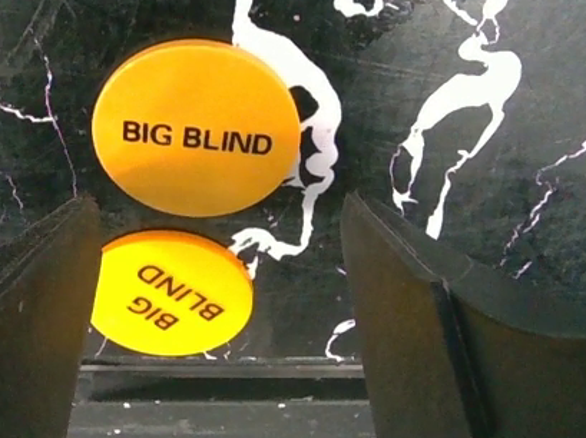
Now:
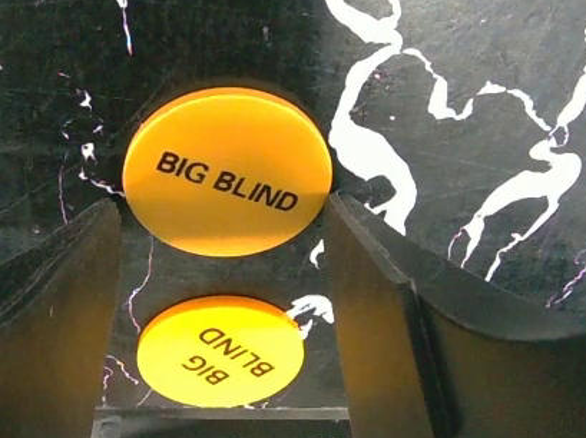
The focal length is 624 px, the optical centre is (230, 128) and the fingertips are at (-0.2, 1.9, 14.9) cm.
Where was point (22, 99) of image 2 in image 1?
out of view
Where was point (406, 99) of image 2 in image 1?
out of view
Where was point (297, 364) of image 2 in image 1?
[247, 306]
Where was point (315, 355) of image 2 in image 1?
[268, 298]
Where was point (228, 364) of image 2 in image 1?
[174, 306]
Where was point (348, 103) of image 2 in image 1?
[245, 3]
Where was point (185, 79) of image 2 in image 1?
out of view
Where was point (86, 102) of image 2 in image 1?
out of view
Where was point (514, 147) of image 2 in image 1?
[440, 46]
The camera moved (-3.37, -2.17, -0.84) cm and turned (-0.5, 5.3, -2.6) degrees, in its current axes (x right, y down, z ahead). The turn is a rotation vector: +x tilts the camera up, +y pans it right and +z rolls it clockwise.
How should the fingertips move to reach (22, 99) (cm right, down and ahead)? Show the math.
Same point in image 1: out of view, so can't triangulate
Depth by eye ≈ 13.3 cm
Right of the camera = (x - centre x) · depth / focal length = (22 - 230) · 13.3 / 624 = -4.4 cm
Down from the camera = (y - centre y) · depth / focal length = (99 - 128) · 13.3 / 624 = -0.6 cm
Offset = (right, down, depth) - fingertips = (-4.4, -0.6, 13.3) - (-0.2, 1.9, 14.9) = (-4.2, -2.5, -1.6) cm
Would the fingertips close on that exact spot? no
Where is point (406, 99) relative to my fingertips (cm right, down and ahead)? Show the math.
Same point in image 1: out of view, so can't triangulate
Depth by eye ≈ 13.7 cm
Right of the camera = (x - centre x) · depth / focal length = (406 - 230) · 13.7 / 624 = 3.9 cm
Down from the camera = (y - centre y) · depth / focal length = (99 - 128) · 13.7 / 624 = -0.6 cm
Offset = (right, down, depth) - fingertips = (3.9, -0.6, 13.7) - (-0.2, 1.9, 14.9) = (4.1, -2.5, -1.2) cm
Would the fingertips close on that exact spot? no
